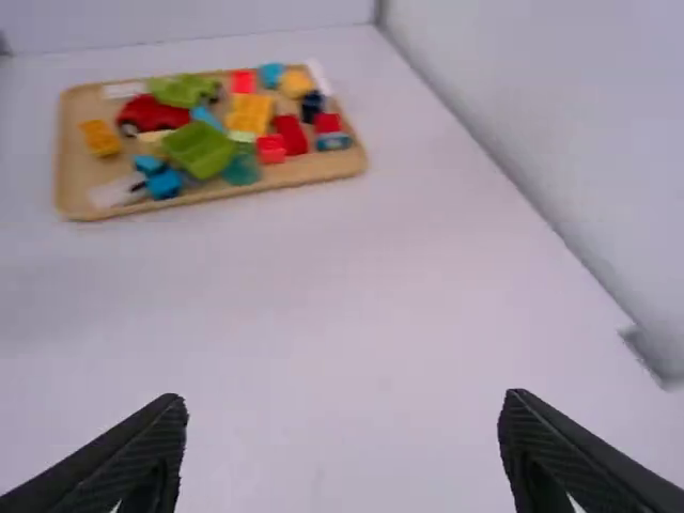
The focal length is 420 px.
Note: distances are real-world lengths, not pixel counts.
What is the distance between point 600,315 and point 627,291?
0.054 meters

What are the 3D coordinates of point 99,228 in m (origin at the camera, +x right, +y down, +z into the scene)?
(-0.271, -0.037, 0.463)

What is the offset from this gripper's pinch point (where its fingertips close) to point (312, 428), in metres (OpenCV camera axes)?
(-0.027, 0.108, 0.265)

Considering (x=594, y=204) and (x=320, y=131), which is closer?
(x=594, y=204)

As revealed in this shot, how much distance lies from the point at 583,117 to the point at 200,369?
50.0cm

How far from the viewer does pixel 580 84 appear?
47.8 centimetres

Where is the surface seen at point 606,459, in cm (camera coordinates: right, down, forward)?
(3.9, 3.0, 6.2)

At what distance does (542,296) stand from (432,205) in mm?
171

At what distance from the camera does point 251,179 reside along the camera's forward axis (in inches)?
20.35

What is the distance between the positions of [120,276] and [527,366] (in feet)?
1.388

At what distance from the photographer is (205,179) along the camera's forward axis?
20.23 inches

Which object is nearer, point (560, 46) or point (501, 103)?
point (560, 46)

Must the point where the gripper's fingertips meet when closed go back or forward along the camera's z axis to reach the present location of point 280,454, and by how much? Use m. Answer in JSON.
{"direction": "forward", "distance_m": 0.249}

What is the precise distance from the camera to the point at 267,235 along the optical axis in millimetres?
480

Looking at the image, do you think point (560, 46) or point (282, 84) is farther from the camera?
point (282, 84)

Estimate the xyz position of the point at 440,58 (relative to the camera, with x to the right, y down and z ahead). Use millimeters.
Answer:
(164, -343, 702)

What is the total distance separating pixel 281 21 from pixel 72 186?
19.40 inches

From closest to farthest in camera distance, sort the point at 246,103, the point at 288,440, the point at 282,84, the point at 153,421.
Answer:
the point at 153,421, the point at 288,440, the point at 246,103, the point at 282,84

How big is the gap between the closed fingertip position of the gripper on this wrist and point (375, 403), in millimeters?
299

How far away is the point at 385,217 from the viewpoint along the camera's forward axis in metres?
0.517

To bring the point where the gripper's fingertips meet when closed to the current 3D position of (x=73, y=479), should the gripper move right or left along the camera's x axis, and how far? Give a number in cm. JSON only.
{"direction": "left", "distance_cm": 3.9}

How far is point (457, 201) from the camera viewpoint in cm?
54.8

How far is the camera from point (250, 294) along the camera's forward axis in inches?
17.02

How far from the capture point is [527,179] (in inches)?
23.06

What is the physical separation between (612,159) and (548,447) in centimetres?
49.4

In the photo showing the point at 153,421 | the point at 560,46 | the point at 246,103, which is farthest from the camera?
the point at 246,103

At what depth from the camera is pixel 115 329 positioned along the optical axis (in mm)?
395
